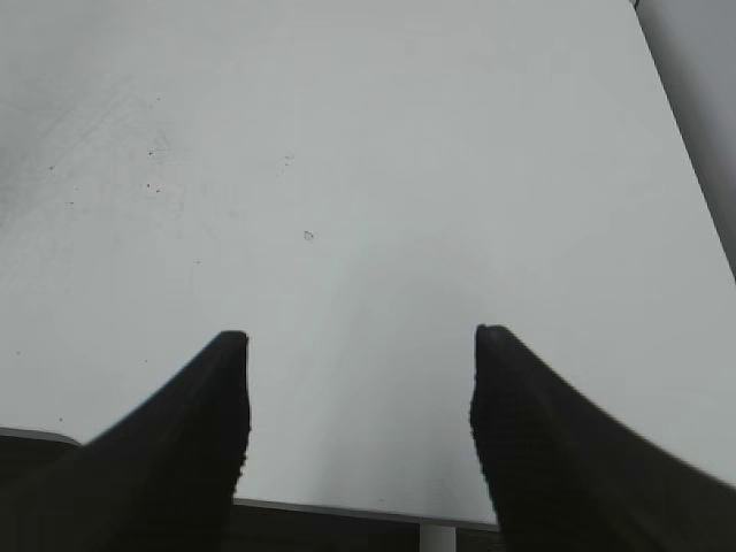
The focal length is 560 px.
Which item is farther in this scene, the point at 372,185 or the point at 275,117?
the point at 275,117

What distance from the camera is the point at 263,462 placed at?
31.7cm

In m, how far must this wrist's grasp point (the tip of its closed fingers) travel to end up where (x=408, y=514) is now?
0.219

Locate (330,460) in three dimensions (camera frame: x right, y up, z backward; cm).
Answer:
(-2.3, -11.6, -32.0)

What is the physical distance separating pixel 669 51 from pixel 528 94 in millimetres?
181

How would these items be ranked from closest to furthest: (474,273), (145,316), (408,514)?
(408,514)
(145,316)
(474,273)

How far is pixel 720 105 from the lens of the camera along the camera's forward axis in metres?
0.507

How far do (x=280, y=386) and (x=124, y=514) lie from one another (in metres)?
0.288

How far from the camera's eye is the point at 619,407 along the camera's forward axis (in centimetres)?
35.0

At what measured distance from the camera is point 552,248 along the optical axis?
0.420m

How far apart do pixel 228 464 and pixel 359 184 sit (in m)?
0.359

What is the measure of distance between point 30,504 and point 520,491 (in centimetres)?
6.9

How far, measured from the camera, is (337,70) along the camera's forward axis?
531mm

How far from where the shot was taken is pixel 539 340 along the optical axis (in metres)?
0.373

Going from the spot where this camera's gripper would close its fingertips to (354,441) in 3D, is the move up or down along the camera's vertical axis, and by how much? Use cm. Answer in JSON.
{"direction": "down", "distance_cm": 8.2}

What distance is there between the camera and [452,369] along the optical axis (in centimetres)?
35.8

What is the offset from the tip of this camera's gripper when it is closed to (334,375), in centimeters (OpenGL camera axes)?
(-2.2, -4.9, -22.9)

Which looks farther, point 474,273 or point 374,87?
point 374,87

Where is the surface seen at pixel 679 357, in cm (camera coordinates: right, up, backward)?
(20.2, -6.7, -37.3)

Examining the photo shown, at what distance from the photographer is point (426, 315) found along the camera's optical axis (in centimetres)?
38.0

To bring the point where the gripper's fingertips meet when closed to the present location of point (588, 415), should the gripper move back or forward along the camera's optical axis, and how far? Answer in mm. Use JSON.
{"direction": "back", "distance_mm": 37}

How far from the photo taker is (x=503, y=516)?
4.03 inches

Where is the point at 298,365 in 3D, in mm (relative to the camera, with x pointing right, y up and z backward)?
(-45, -69, -353)

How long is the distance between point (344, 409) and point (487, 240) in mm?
167

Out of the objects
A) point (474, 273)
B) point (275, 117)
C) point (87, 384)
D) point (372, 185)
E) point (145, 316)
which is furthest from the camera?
point (275, 117)

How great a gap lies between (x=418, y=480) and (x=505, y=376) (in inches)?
9.62
